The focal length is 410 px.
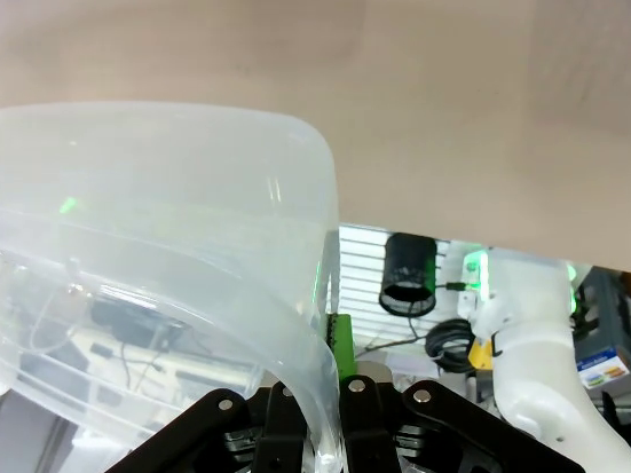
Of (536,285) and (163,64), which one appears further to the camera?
(536,285)

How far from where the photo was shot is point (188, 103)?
337 mm

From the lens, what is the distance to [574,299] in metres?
0.519

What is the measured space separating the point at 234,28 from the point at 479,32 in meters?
0.177

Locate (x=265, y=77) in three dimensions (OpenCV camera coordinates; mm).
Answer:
(-39, -125, 309)

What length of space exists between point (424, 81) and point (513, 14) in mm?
85

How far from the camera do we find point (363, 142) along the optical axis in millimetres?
336

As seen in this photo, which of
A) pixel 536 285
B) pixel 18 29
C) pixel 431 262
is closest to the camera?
pixel 18 29

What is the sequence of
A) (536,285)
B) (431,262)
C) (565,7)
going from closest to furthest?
(565,7) < (536,285) < (431,262)

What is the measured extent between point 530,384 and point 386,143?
308 millimetres

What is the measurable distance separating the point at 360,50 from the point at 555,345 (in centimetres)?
38.6

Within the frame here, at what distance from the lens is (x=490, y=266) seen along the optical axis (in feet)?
1.768

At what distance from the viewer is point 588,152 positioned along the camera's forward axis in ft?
0.952

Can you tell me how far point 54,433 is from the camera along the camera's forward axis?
2.556m

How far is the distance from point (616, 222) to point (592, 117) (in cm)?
12.6

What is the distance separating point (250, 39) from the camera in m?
0.288

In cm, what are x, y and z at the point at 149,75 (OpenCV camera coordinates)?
(-14.3, -14.0, 32.2)

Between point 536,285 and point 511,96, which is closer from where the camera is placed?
point 511,96

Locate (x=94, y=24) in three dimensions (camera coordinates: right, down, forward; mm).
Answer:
(-190, -184, 291)

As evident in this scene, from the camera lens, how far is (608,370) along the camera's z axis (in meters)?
1.258

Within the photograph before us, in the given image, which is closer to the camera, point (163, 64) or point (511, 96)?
point (511, 96)

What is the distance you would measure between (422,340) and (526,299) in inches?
13.85

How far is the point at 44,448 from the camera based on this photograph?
2378 mm
